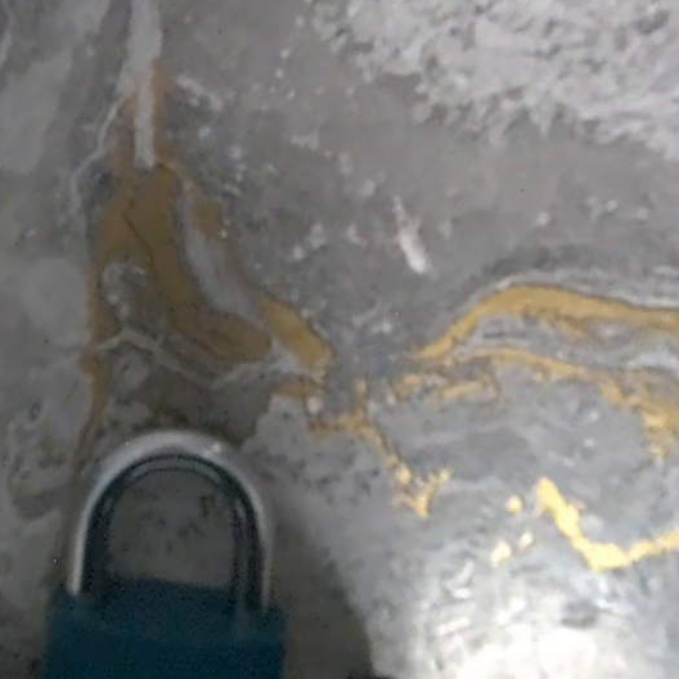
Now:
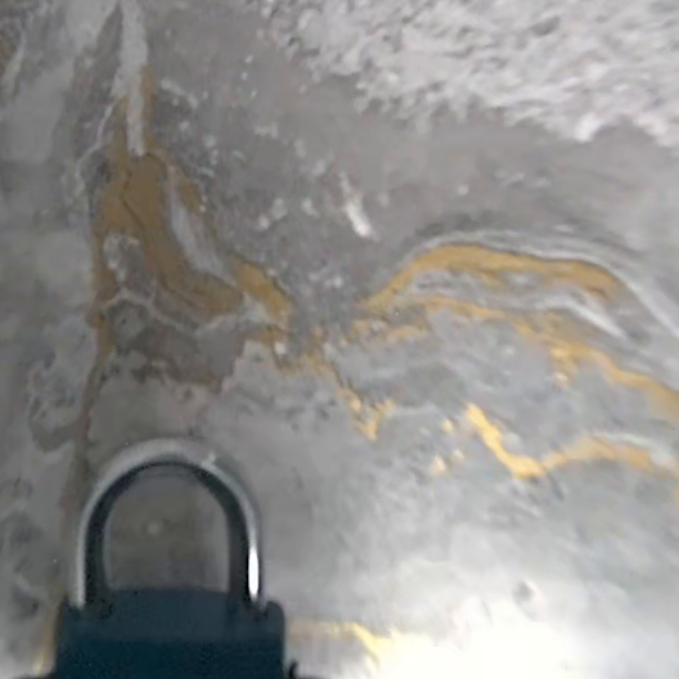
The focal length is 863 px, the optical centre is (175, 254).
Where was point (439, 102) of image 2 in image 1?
[517, 111]
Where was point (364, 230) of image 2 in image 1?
[420, 265]
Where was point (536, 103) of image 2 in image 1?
[637, 116]
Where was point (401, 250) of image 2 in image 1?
[465, 290]
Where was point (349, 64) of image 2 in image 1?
[408, 63]
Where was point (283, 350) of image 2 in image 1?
[318, 407]
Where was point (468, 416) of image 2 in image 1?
[540, 493]
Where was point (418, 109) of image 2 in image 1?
[491, 120]
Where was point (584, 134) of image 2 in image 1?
out of view
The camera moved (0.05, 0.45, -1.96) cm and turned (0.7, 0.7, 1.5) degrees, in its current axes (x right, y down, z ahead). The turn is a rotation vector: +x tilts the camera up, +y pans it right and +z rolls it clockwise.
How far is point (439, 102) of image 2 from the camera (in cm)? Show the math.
In image 1: (517, 111)
Lens distortion: small, but non-square pixels can throw off triangulation
Depth by eye ≈ 11.1 cm
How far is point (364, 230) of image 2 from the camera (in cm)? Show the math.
In image 1: (420, 265)
Lens distortion: small
With the camera's turn undone = (420, 265) rotated by (-0.7, -0.7, -1.5) degrees = (409, 269)
Parallax in x = 409 - 364 = 45 px
Pixels from centre = 409 - 175 = 234 px
Depth = (focal length * move right - pixels from centre * move ahead) / parallax = (863 * 0.05 - 234 * (-1.96)) / 45 = (43.15 - (-458.64)) / 45 = 501.79 / 45 = 11.2 cm
